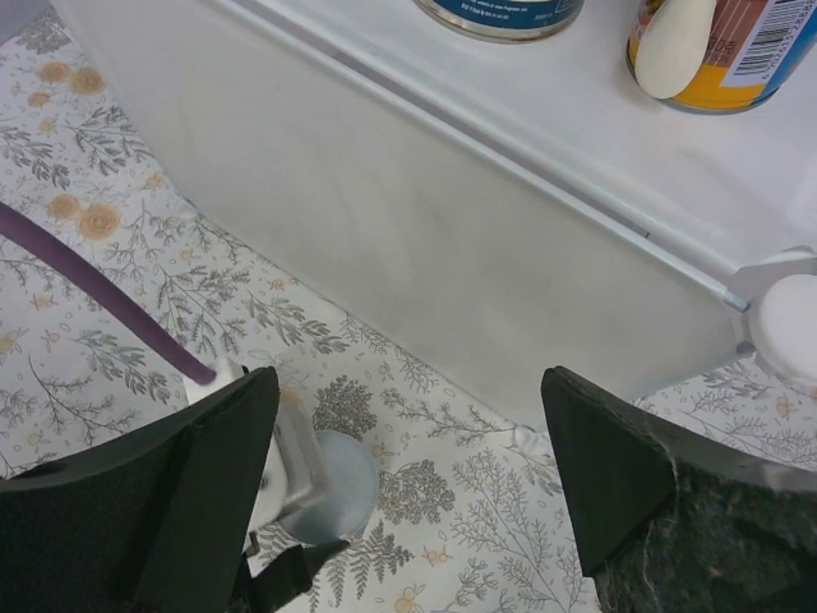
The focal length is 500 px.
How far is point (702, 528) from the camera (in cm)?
6.7
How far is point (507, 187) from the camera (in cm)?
18.8
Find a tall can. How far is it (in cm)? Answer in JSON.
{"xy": [761, 38], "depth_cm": 16.9}
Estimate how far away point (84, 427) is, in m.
0.43
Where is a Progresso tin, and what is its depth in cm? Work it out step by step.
Location: (489, 19)
Edges: (439, 21), (572, 21)
Span in the image = 572 - 439 = 133 px
Actual span ≈ 5.7 cm
Depth = focal length * actual span / span in the image = 500 * 5.7 / 133 = 21.4 cm
